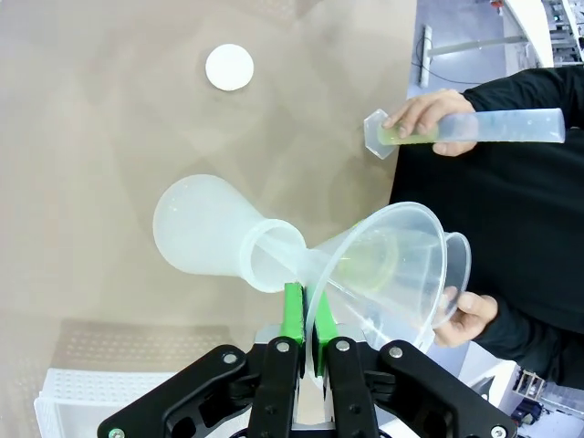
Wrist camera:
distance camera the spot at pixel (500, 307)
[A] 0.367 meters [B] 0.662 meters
[A] 0.367 meters
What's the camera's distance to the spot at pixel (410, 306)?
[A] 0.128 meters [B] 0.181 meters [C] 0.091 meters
[B] 0.181 meters
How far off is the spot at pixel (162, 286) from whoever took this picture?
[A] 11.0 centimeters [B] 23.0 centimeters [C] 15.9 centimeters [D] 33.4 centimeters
[D] 33.4 centimeters
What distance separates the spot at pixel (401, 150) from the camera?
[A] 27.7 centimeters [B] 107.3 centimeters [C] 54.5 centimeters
[C] 54.5 centimeters
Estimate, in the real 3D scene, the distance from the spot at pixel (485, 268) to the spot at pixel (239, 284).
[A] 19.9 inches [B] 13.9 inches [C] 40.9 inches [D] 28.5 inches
[B] 13.9 inches
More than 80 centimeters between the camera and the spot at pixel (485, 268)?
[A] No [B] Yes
[A] No
